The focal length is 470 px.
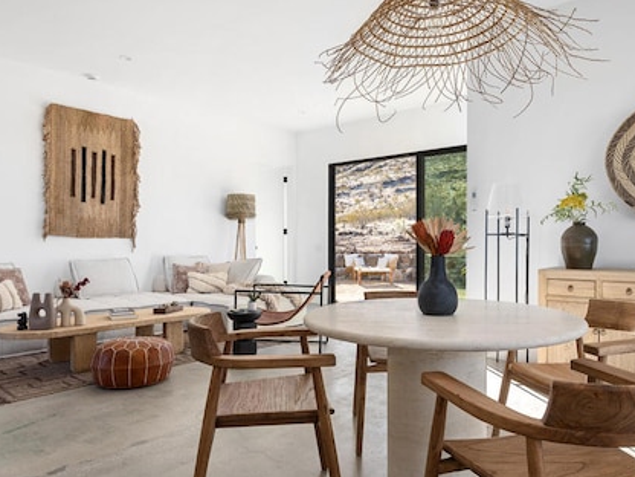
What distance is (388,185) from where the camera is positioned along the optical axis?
849 centimetres

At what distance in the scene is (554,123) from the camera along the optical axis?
11.7 ft

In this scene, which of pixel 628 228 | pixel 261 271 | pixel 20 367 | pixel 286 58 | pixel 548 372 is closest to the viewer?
pixel 548 372

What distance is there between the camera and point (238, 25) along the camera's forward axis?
13.4 feet

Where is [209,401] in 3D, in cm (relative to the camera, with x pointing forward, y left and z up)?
(144, 32, -49)

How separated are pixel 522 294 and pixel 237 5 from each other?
10.5ft

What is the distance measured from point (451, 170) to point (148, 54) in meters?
3.72

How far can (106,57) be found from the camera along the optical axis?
486cm

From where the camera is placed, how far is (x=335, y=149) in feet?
23.5

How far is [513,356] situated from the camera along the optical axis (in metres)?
1.99

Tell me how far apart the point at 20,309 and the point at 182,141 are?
2873mm

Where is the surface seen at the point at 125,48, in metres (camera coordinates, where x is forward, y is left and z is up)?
(4.62, 1.76, 1.77)

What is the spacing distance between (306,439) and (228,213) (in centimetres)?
472

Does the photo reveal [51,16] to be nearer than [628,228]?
No

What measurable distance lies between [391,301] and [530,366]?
666mm

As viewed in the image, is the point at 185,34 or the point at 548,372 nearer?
the point at 548,372

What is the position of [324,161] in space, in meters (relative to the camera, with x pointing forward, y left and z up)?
(7.31, -0.13, 1.18)

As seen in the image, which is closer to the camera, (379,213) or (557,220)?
(557,220)

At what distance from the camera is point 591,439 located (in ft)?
2.75

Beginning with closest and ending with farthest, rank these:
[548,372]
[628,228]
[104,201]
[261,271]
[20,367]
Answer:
[548,372], [628,228], [20,367], [104,201], [261,271]

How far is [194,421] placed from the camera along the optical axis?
2667 mm

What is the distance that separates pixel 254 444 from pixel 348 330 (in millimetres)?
1214

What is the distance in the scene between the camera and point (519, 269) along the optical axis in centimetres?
376
